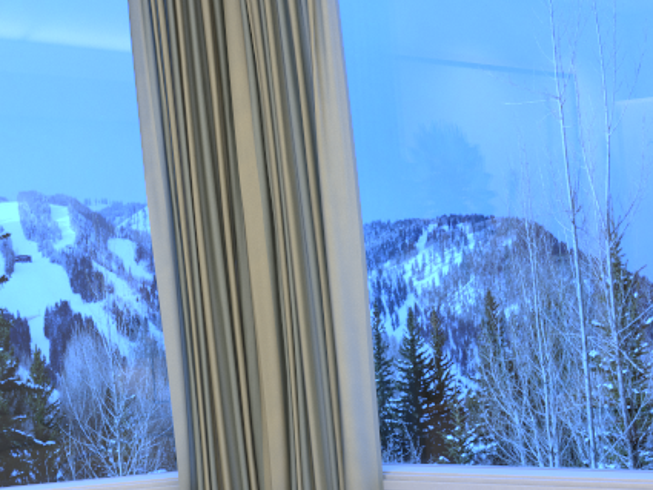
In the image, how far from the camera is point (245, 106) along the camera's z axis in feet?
11.2

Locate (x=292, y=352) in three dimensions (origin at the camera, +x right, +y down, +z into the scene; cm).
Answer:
(-8, 27, 336)

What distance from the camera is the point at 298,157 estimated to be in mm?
3339

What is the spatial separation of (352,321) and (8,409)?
95cm

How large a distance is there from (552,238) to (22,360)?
139 cm

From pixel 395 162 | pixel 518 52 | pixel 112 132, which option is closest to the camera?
pixel 518 52

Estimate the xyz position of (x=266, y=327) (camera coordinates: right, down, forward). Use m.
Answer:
(-0.15, 0.21, 3.38)

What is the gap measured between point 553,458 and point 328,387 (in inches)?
22.5

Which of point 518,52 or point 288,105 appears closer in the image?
point 518,52

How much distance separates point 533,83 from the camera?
307 centimetres

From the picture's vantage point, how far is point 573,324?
303cm

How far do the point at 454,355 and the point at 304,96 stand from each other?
718 mm

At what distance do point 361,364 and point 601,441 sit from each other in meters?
0.59

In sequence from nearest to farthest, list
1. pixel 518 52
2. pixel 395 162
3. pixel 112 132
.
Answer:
pixel 518 52 → pixel 395 162 → pixel 112 132

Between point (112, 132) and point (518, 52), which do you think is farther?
point (112, 132)

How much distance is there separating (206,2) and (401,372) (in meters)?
1.05

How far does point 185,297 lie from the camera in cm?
344

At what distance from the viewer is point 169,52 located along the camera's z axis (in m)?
3.48

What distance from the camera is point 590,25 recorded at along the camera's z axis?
2985 mm

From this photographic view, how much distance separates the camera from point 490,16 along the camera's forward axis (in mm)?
3137

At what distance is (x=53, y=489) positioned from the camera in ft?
11.2

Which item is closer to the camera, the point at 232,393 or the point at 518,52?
the point at 518,52

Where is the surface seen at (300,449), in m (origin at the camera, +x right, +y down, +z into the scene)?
(-0.06, 0.51, 3.35)
